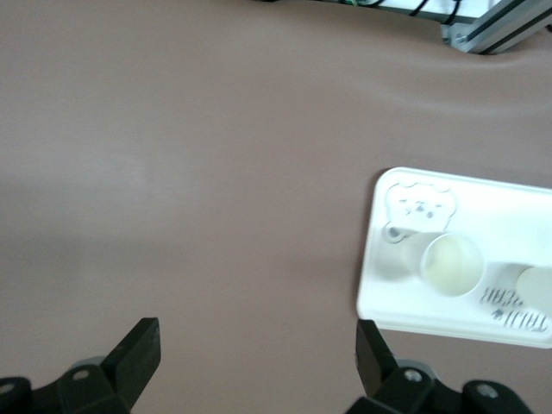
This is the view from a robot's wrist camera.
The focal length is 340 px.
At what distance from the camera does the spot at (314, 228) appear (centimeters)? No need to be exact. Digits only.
46

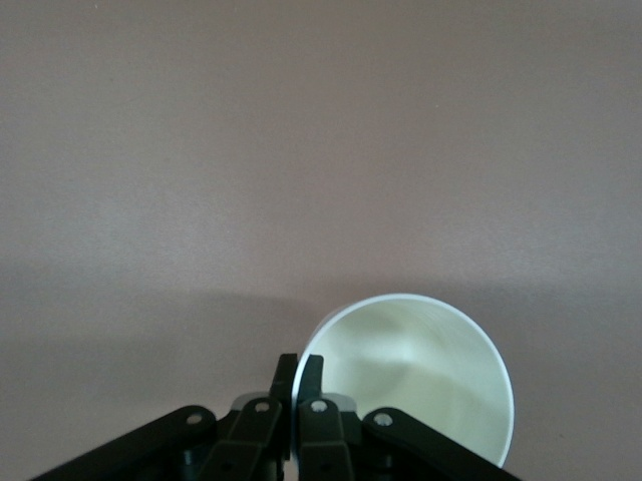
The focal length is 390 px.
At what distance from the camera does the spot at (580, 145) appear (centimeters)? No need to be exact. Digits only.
30

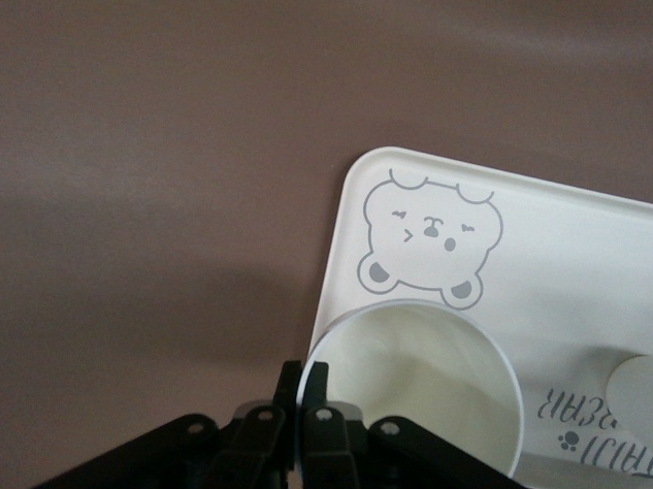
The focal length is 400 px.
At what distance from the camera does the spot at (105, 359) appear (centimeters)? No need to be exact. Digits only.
29

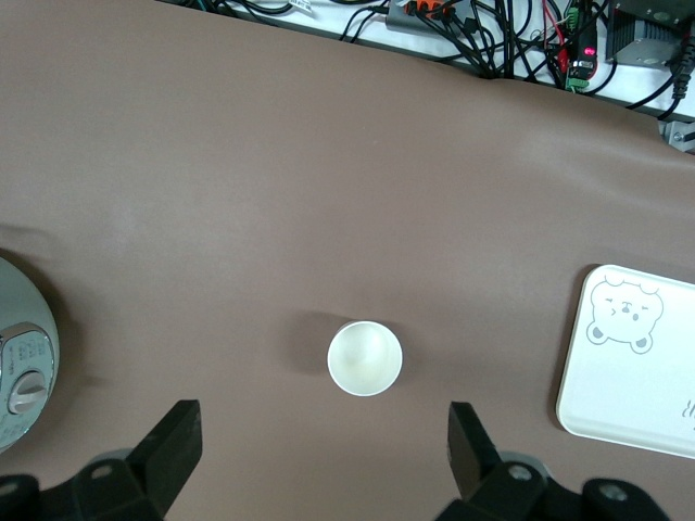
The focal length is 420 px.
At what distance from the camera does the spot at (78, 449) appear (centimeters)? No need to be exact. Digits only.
49

